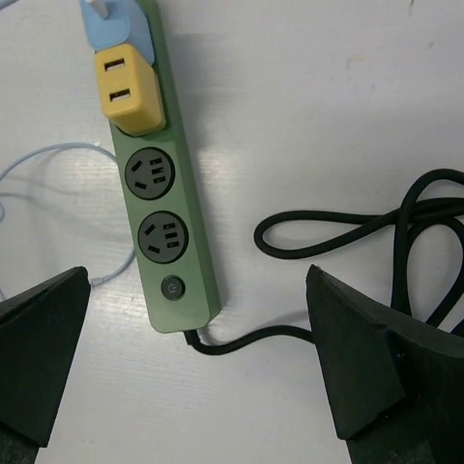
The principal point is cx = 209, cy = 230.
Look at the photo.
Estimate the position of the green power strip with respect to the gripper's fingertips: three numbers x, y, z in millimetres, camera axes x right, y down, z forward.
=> (-14, 22, 109)
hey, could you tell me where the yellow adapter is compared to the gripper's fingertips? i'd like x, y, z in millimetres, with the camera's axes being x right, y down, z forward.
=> (-39, -98, 62)
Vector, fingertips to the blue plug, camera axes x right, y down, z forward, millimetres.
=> (-42, -136, 66)
